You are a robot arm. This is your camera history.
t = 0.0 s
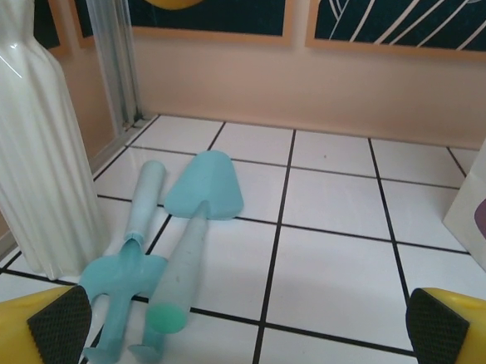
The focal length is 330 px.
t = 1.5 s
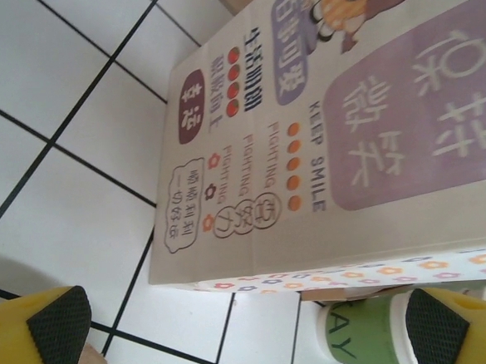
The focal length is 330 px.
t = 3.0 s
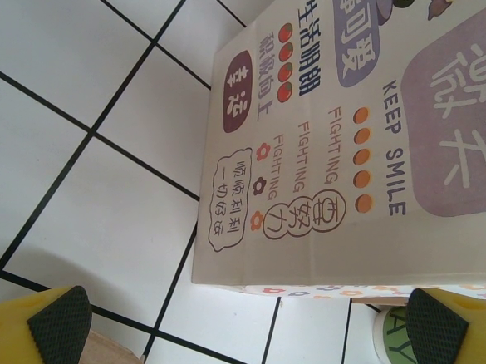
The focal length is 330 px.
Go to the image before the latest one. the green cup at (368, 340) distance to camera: 338 millimetres
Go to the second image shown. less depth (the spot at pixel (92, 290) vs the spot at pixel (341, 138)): the spot at pixel (341, 138)
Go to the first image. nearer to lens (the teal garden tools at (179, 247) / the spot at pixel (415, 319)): the spot at pixel (415, 319)
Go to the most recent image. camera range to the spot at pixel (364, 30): 171 millimetres
